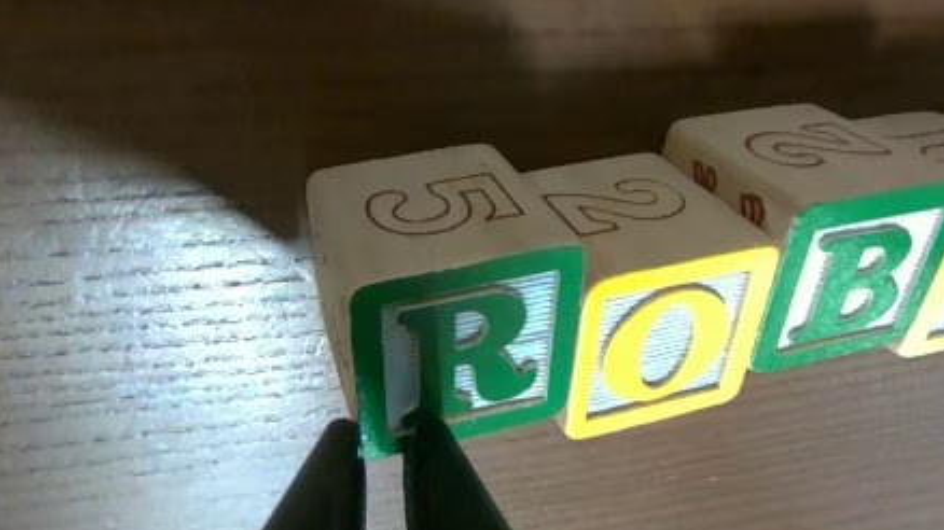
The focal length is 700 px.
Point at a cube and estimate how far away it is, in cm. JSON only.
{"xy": [856, 205], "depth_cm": 8.9}
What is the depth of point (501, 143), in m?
0.111
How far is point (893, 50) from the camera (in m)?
0.122
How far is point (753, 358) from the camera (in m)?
0.100
